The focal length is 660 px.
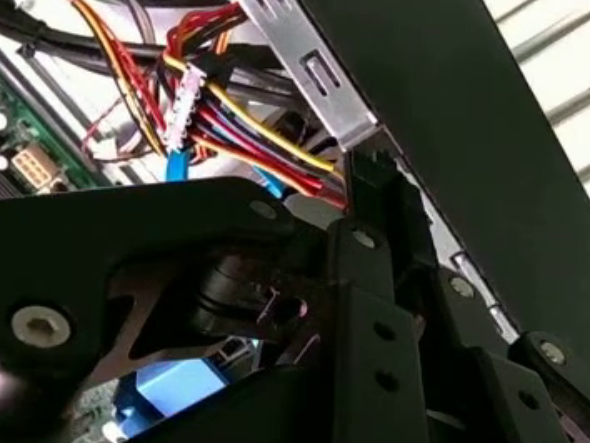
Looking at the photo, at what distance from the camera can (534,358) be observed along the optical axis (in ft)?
0.385

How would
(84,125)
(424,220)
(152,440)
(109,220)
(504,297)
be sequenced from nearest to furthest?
(152,440)
(109,220)
(424,220)
(504,297)
(84,125)

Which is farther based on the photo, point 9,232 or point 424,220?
point 424,220

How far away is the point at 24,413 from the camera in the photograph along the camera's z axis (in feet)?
0.227

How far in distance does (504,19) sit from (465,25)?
0.186 metres

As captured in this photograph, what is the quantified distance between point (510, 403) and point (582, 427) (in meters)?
0.029

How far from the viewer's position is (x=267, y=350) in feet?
0.367

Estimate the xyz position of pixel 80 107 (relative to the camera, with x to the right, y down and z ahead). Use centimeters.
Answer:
(-10.6, -5.7, 33.6)

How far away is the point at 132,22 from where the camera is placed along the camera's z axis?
309 mm

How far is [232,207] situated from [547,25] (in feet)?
0.883

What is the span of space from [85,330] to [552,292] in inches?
5.91

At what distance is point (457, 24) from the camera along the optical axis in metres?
0.155

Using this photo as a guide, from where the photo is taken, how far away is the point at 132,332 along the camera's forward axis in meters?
0.098

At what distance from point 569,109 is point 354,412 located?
31.1cm

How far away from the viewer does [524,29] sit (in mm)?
323

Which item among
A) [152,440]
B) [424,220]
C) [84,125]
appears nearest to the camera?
[152,440]

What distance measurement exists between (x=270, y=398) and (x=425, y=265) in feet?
0.187

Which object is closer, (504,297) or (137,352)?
(137,352)

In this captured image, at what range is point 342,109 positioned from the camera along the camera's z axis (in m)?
0.170

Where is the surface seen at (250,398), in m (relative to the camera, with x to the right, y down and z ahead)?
(-0.005, 0.022, 0.082)

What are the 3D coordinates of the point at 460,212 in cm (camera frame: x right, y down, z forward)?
(4.5, -0.2, 17.7)

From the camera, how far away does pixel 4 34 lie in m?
0.267

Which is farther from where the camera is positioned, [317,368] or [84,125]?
[84,125]
